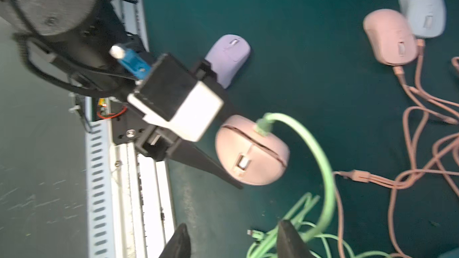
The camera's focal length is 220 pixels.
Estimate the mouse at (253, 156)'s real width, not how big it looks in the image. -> 4.2 centimeters
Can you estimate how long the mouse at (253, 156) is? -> 6.3 centimeters
